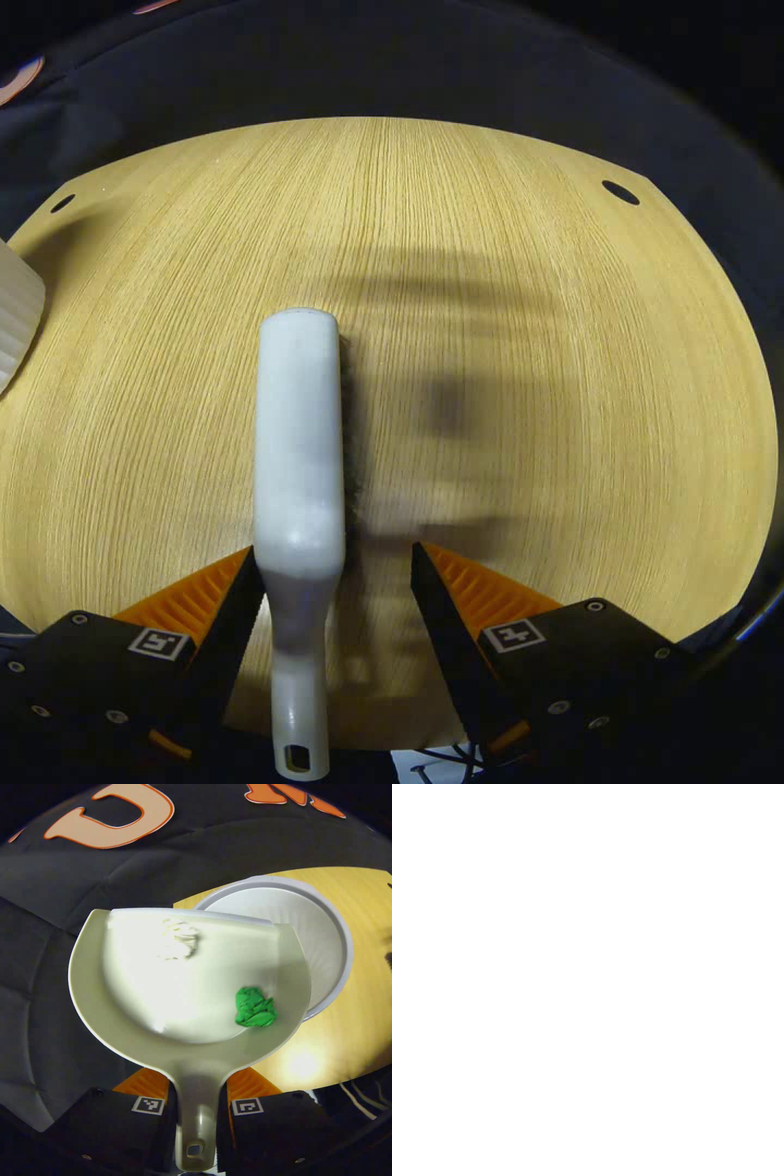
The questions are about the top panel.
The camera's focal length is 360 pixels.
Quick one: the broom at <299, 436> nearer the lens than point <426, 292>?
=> yes
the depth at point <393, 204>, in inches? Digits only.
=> 9.0
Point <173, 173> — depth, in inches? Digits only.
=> 10.0
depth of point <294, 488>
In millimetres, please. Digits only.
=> 117
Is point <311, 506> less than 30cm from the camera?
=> yes
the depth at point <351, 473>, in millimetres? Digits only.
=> 160
